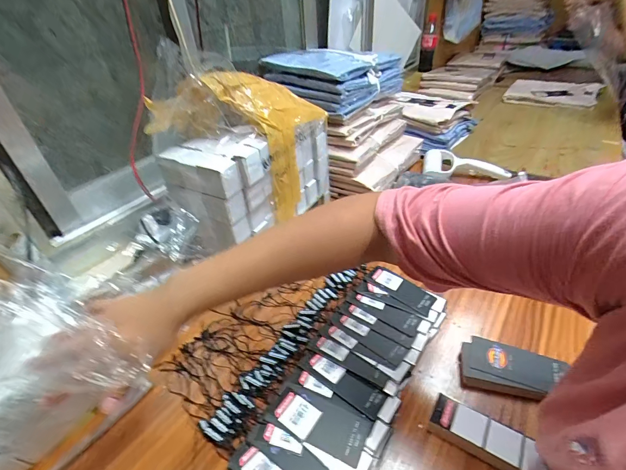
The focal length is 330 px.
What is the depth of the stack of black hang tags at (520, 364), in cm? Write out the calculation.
Opposite edges: (460, 348), (562, 377)
Actual size ~ 13.1 cm
Size in the image = sqrt((562 - 460)**2 + (377 - 348)**2) = 106 px
Distance from the camera = focal length * actual size / size in the image = 330 * 13.1 / 106 = 40.8 cm
